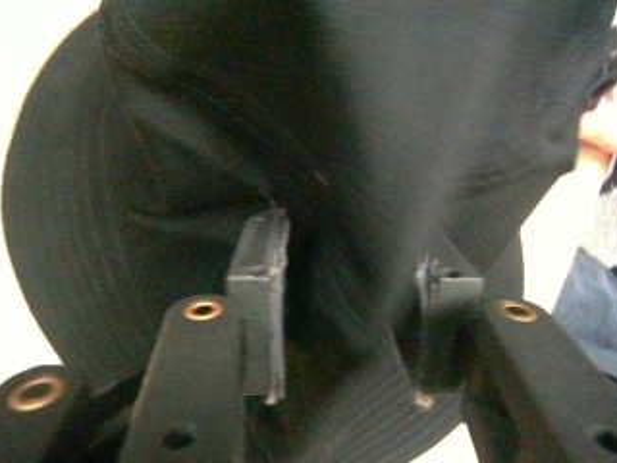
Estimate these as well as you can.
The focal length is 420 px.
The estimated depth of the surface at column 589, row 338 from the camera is 44.4 cm.
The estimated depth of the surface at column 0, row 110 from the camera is 35.5 cm.
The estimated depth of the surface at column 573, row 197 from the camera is 41.9 cm.
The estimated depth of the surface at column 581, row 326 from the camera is 44.9 cm.
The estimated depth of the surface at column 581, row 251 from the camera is 51.2 cm.
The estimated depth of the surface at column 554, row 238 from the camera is 40.8 cm.
